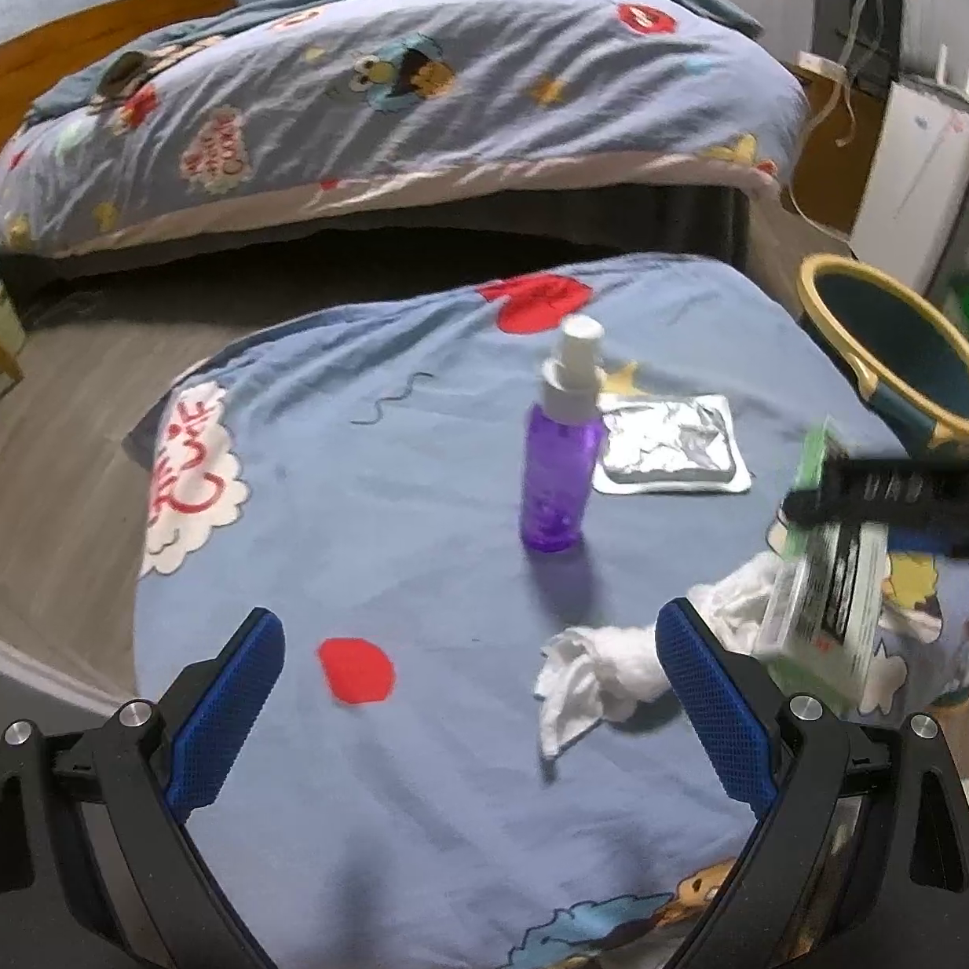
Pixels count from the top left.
Measured across, the purple spray bottle comes to three centimetres.
Between the cartoon-print blue quilt at column 391, row 828 and the small foil blister strip, the one closer to the camera is the cartoon-print blue quilt.
The depth of the white tissue at column 596, row 676 is eighteen centimetres.
